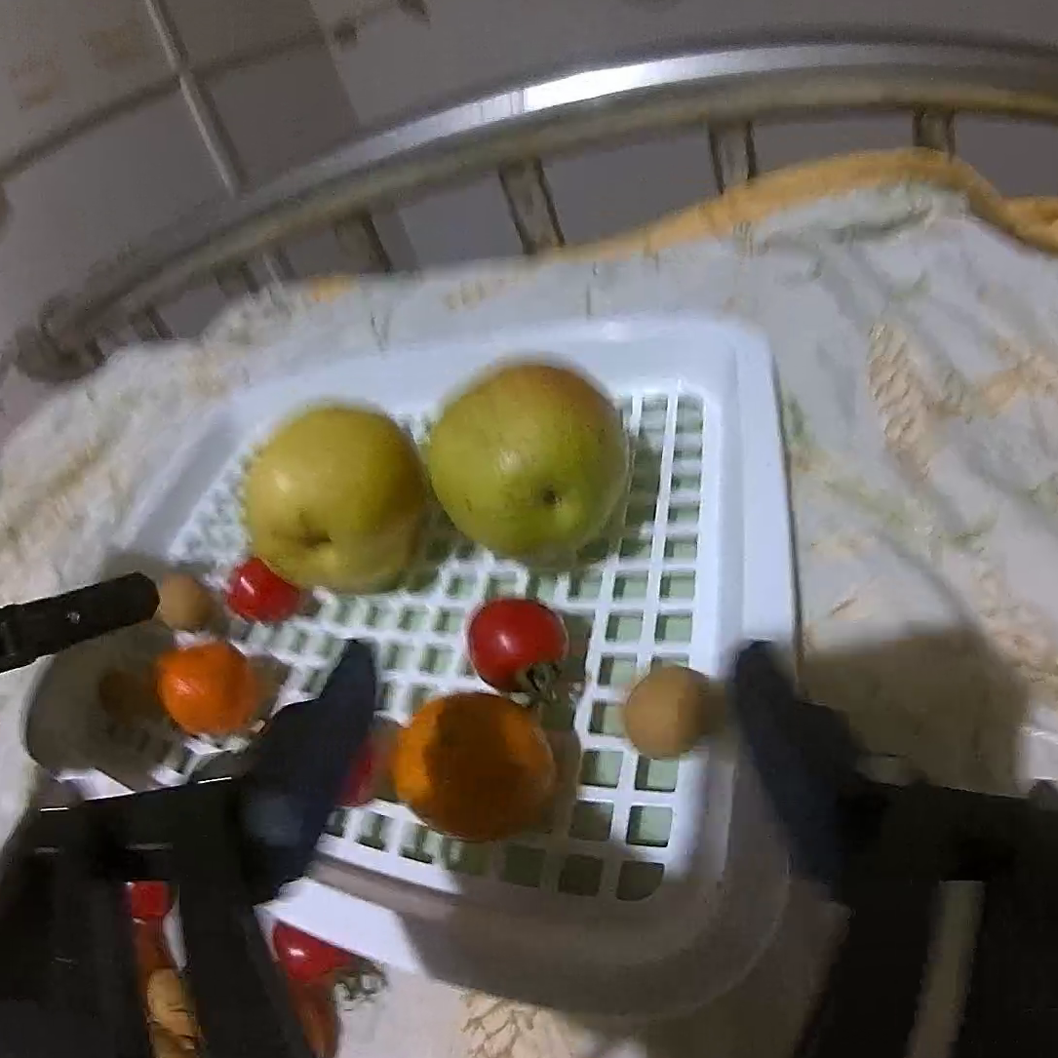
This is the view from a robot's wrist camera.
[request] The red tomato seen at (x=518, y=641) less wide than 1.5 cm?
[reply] no
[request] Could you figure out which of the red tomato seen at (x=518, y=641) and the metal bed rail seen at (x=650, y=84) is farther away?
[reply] Farther: the metal bed rail
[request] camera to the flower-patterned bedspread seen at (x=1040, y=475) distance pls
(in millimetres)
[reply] Estimated at 170 mm.
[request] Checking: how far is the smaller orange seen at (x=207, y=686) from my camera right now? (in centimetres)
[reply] That's 17.3 cm.
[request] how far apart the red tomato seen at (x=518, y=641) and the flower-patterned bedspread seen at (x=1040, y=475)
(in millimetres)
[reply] About 201 mm, straight-line.
